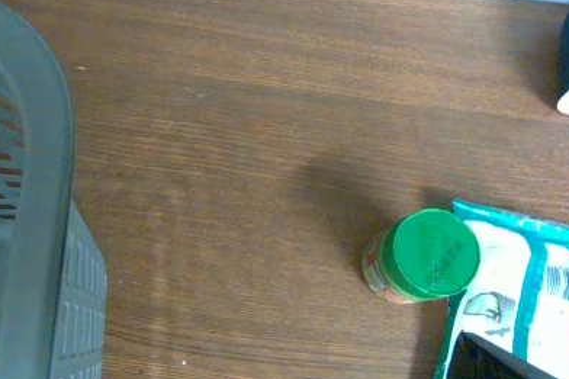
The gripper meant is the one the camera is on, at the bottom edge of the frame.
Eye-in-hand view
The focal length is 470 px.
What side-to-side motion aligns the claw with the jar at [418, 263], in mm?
right 149

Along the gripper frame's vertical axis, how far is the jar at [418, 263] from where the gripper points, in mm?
down 127

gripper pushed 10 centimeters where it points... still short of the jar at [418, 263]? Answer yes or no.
yes

